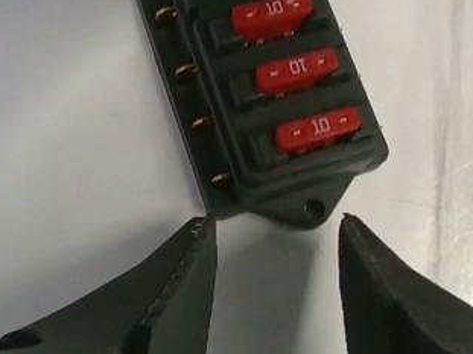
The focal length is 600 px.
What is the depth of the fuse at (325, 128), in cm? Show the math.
Physical span ~ 2.3 cm
Endpoints: (275, 143), (359, 119)
Apparent span = sqrt((359 - 275)**2 + (143 - 119)**2) = 87 px
Distance = focal length * physical span / apparent span = 600 * 2.3 / 87 = 15.9 cm
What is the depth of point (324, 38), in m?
0.160
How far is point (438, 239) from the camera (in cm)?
17.3
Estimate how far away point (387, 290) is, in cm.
9.8
